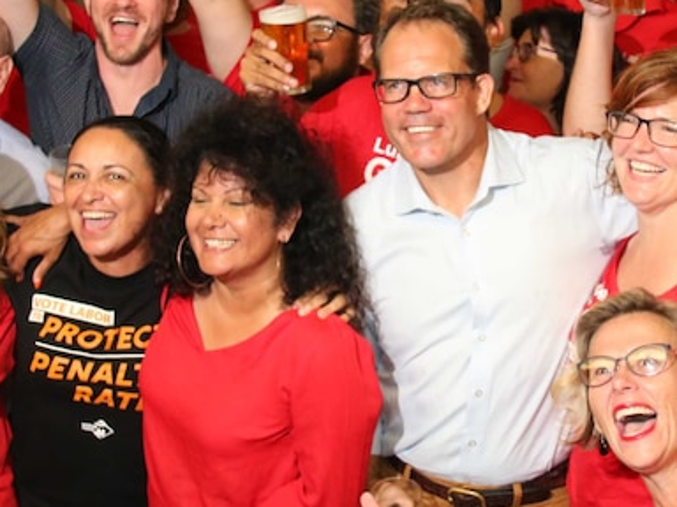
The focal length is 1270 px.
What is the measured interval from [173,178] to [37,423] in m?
0.63

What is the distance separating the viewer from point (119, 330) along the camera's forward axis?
285 cm

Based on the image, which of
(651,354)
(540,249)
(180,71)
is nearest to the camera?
(651,354)

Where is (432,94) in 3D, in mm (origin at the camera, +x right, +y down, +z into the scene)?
(201, -340, 2694)

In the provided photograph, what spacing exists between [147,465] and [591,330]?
1102mm

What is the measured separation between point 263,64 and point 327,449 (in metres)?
1.12

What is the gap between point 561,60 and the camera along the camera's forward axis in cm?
379

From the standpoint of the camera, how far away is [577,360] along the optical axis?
7.32 ft

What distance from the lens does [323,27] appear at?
11.9 feet

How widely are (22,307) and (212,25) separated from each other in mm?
1183

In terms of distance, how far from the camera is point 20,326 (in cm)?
291

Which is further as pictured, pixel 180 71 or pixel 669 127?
pixel 180 71

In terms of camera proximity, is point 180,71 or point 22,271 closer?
point 22,271

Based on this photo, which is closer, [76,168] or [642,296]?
[642,296]

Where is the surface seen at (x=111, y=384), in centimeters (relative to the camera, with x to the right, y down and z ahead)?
(-49, 28, 283)

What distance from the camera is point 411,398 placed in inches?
109

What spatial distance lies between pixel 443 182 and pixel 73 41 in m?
1.41

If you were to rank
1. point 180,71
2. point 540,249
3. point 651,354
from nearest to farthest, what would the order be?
point 651,354, point 540,249, point 180,71

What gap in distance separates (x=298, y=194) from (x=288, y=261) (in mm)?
145

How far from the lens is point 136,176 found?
285 centimetres

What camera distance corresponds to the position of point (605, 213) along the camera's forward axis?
271cm

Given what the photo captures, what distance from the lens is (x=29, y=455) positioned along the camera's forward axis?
2939 mm

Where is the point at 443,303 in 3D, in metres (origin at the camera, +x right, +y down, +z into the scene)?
(0.22, 0.11, 2.70)
